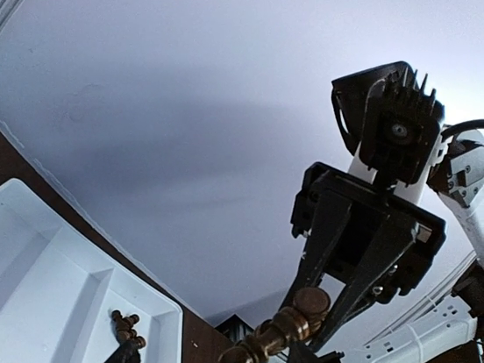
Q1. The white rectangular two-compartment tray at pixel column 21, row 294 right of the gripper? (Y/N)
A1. N

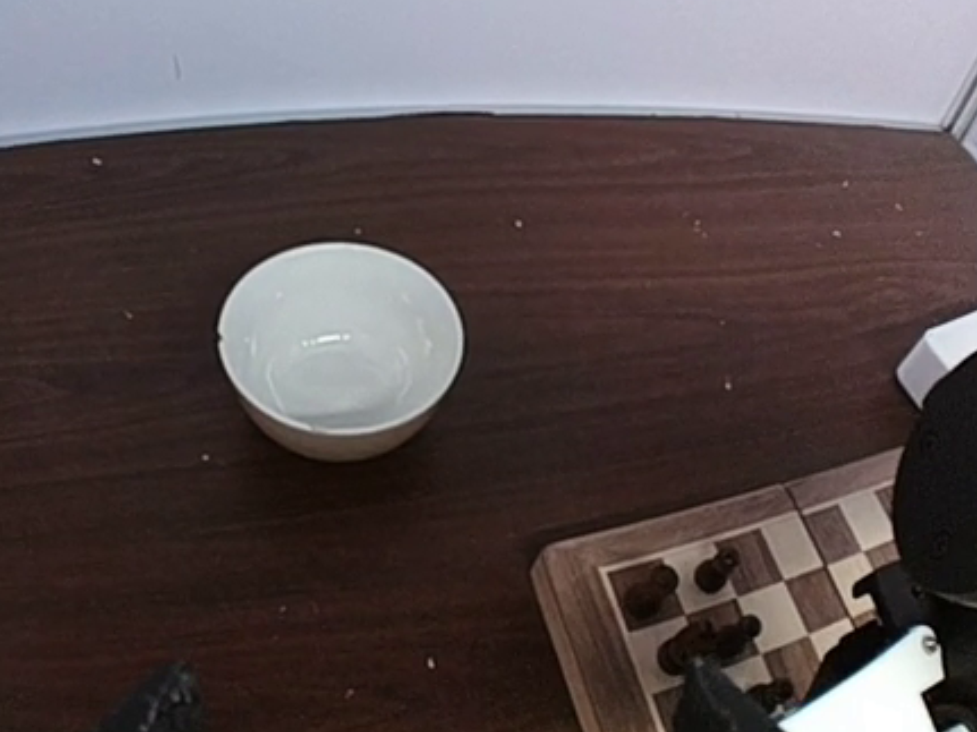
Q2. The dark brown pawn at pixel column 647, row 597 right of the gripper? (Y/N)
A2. Y

